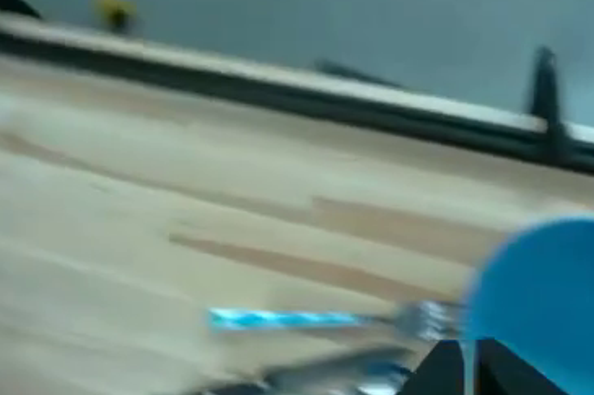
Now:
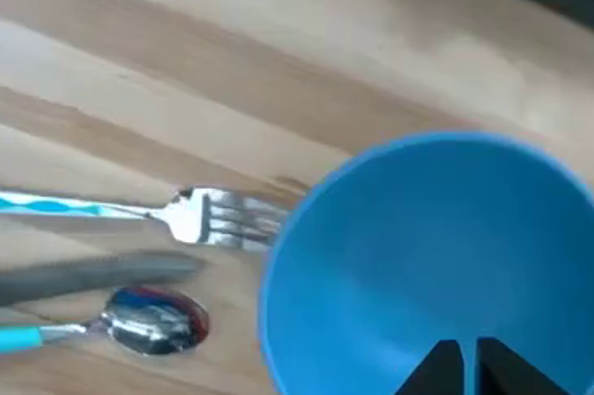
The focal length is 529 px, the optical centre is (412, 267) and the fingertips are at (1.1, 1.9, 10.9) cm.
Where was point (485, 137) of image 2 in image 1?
[579, 220]
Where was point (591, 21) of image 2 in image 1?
out of view
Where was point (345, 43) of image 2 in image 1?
[488, 212]
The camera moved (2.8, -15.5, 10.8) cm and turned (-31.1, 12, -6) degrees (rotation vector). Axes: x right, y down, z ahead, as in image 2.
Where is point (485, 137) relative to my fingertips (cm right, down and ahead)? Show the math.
Match in image 1: (579, 220)
Lens distortion: small
With the camera's turn undone = (579, 220) rotated by (31.1, -12, 6) degrees = (505, -92)
Shift in y = -92 − 137 = -229 px
Pixels from centre = -92 − 267 = -359 px
Depth = (focal length × move down − pixels from centre × move ahead) ÷ shift = (529 × (-15.5) − (-359) × 10.8) ÷ (-229) = (-8199.5 − (-3877.2)) ÷ (-229) = -4322.3 ÷ (-229) = 18.9 cm
Right of the camera = (x − centre x) × depth ÷ focal length = (485 − 412) × 18.9 ÷ 529 = 2.6 cm
Down from the camera = (y − centre y) × depth ÷ focal length = (137 − 267) × 18.9 ÷ 529 = -4.6 cm
Offset = (right, down, depth) − fingertips = (2.6, -4.6, 18.9) − (1.1, 1.9, 10.9) = (1.5, -6.5, 8.0) cm
Between the fingers? no
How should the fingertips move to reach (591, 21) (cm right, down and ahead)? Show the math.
Match in image 1: out of view, so can't triangulate
Estimated depth ≈ 24.7 cm
Right of the camera = (x − centre x) × depth ÷ focal length = (591 − 412) × 24.7 ÷ 529 = 8.4 cm
Down from the camera = (y − centre y) × depth ÷ focal length = (21 − 267) × 24.7 ÷ 529 = -11.5 cm
Offset = (right, down, depth) − fingertips = (8.4, -11.5, 24.7) − (1.1, 1.9, 10.9) = (7.3, -13.4, 13.8) cm
Between the fingers? no
